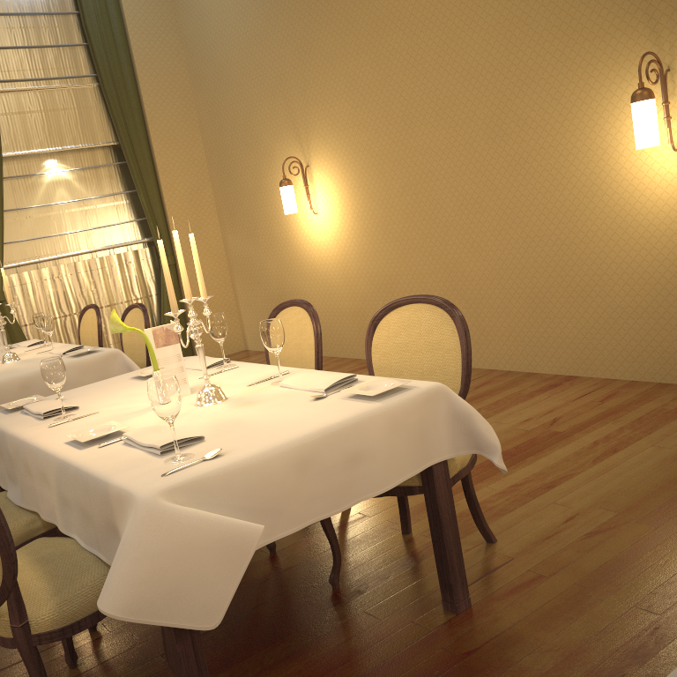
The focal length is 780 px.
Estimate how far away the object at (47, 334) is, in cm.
497.4
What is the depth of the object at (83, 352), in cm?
458.4
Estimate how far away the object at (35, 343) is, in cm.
565.2
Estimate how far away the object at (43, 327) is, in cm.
540.8
